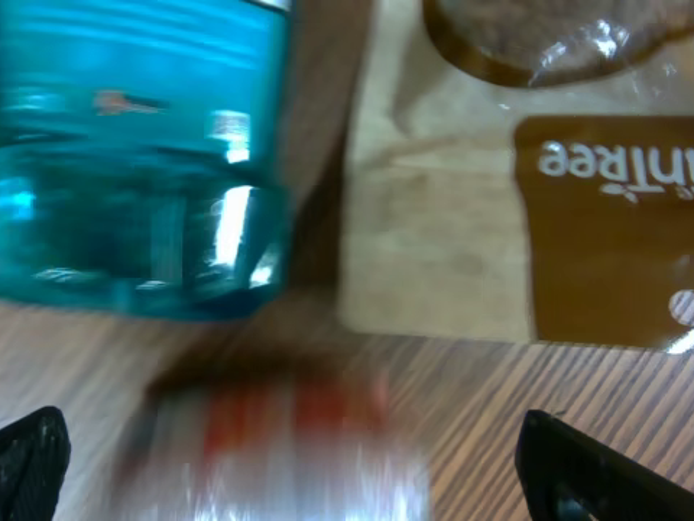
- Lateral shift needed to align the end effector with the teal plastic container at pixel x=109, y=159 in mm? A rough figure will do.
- left 38 mm
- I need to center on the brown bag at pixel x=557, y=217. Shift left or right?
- right
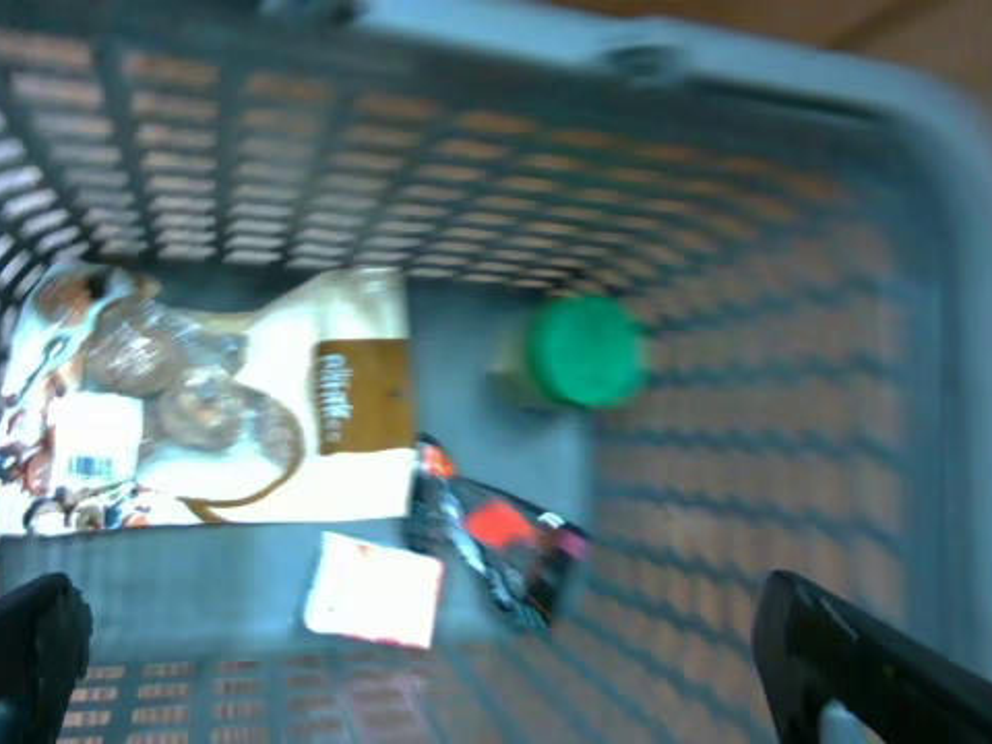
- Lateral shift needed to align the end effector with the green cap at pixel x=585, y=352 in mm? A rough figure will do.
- right 93 mm
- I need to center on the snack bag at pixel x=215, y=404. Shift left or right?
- left
